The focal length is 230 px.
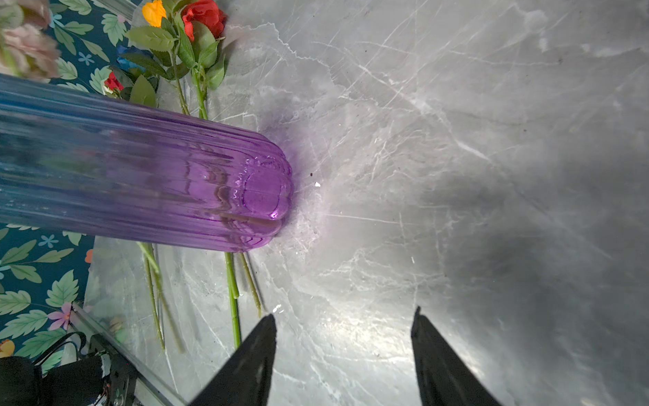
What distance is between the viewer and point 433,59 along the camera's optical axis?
158 mm

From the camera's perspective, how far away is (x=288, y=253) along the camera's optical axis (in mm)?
220

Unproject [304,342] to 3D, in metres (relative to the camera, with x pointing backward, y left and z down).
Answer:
(-0.198, 0.016, 0.109)

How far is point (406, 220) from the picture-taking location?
15.8 cm

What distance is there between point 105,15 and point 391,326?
3.182 feet

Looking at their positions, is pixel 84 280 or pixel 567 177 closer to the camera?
pixel 567 177

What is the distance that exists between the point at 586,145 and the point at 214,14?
0.412 metres

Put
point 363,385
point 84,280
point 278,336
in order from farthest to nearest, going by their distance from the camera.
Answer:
point 84,280, point 278,336, point 363,385

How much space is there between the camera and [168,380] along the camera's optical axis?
0.319m

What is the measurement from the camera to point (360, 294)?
173mm

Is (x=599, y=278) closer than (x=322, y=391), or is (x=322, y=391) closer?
(x=599, y=278)

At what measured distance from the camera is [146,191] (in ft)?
0.512

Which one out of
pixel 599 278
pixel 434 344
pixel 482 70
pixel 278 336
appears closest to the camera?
pixel 434 344

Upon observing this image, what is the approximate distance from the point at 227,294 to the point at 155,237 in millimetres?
121

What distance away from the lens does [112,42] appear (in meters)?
0.662

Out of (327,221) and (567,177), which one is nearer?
(567,177)

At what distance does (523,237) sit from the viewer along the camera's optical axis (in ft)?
0.390

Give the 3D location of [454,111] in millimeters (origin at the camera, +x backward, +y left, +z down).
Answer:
(-146, -87, -57)

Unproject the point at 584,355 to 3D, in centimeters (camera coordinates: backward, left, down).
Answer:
(-10.2, -12.2, 6.7)

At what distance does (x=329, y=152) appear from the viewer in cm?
20.4

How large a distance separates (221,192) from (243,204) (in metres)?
0.018

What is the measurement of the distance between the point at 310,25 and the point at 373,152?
156 millimetres

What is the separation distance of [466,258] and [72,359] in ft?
2.548
